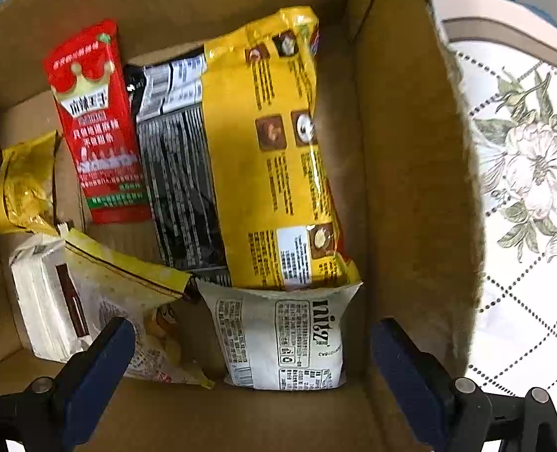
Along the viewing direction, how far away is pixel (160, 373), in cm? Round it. 16 cm
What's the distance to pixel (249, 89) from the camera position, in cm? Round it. 14 cm
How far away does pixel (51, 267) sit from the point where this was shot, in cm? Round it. 17 cm
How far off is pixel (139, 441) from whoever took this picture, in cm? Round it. 12 cm
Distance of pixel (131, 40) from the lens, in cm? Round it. 15 cm
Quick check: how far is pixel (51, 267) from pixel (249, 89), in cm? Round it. 17 cm
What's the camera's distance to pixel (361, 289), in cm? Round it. 17 cm
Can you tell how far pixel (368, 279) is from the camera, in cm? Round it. 17 cm
